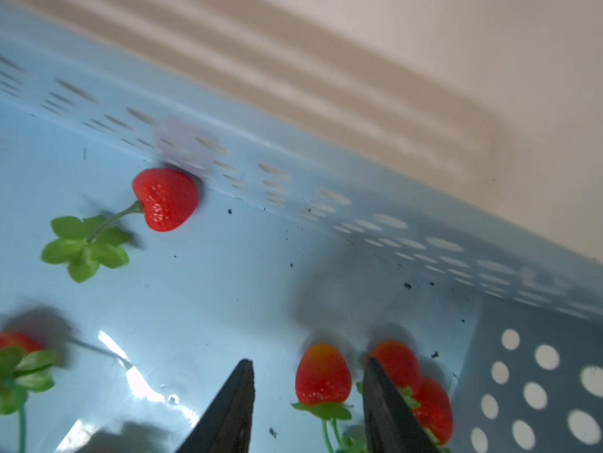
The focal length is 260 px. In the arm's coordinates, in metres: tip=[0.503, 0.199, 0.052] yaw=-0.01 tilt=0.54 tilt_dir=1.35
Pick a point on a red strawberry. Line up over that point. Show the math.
Red strawberry: pixel (165, 190)
Going straight down, the gripper lands at: (293, 343)
Gap right in the picture ≈ -0.055 m
Gap up in the picture ≈ 0.065 m
Picture right, in the arm's axes = (cos(yaw), sin(yaw)) = (cos(-0.01), sin(-0.01)) = (1.000, -0.010)
Picture up, in the arm's axes = (-sin(yaw), cos(yaw)) = (0.010, 1.000)
Move = gap right · picture right + gap up · picture up = -0.055 · (1.000, -0.010) + 0.065 · (0.010, 1.000) = (-0.054, 0.066) m
Goal = tip + move = (0.503, 0.199) + (-0.054, 0.066) = (0.449, 0.265) m
Distance to move = √((-0.054)² + 0.066²) = 0.085 m
Lined up before the move (within 0.02 m)? 0.085 ≥ 0.02, so no
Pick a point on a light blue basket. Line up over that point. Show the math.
Light blue basket: pixel (288, 266)
Going straight down, the gripper lands at: (293, 343)
Gap right in the picture ≈ -0.002 m
Gap up in the picture ≈ 0.035 m
Picture right, in the arm's axes = (cos(yaw), sin(yaw)) = (cos(-0.01), sin(-0.01)) = (1.000, -0.010)
Picture up, in the arm's axes = (-sin(yaw), cos(yaw)) = (0.010, 1.000)
Move = gap right · picture right + gap up · picture up = -0.002 · (1.000, -0.010) + 0.035 · (0.010, 1.000) = (-0.002, 0.035) m
Goal = tip + move = (0.503, 0.199) + (-0.002, 0.035) = (0.501, 0.234) m
Distance to move = √((-0.002)² + 0.035²) = 0.035 m
Lined up before the move (within 0.02 m)? 0.035 ≥ 0.02, so no
